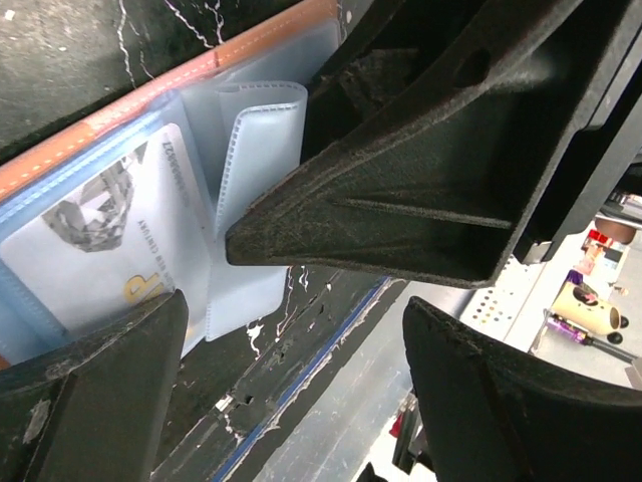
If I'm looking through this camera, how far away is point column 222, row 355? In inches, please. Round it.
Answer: 8 in.
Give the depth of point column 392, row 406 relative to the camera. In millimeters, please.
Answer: 663 mm.
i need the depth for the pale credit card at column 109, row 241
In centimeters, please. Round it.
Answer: 11 cm.
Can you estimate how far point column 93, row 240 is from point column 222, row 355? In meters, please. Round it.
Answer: 0.11 m.
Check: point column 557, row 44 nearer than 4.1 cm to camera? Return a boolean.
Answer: False
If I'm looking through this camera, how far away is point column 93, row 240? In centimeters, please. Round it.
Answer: 11 cm.
